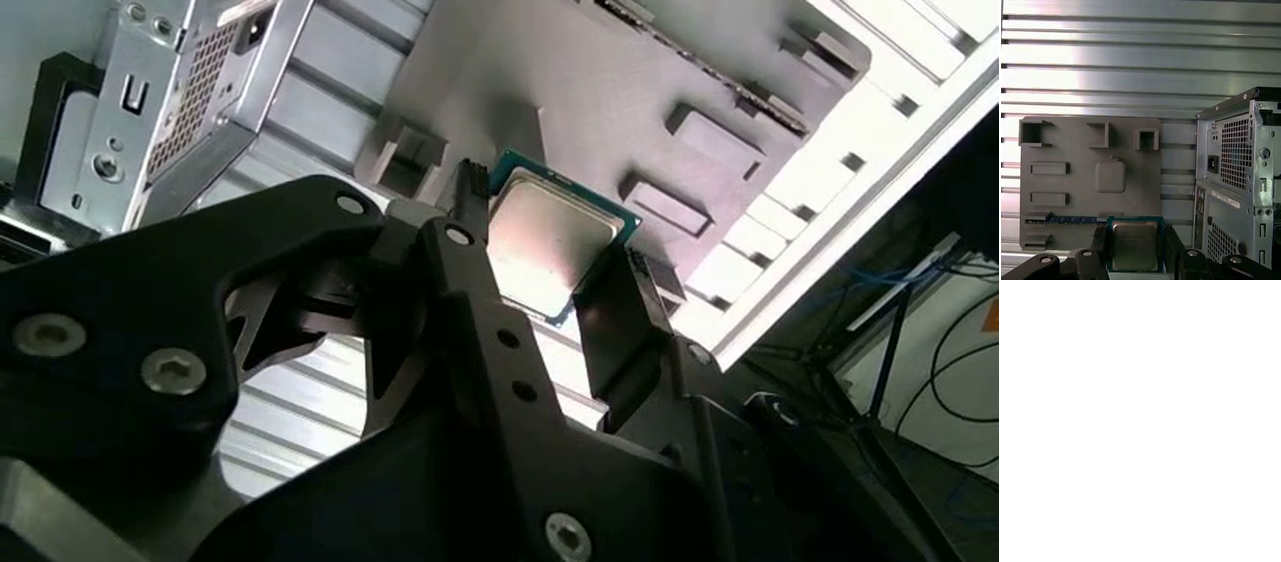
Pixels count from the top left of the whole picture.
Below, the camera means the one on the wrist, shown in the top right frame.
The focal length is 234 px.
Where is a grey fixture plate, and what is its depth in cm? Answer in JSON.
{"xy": [1074, 195], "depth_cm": 36.2}
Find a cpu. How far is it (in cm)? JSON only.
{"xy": [1135, 244], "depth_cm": 15.0}
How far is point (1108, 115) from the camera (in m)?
0.370
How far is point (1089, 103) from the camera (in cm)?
37.1
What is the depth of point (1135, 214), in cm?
36.2
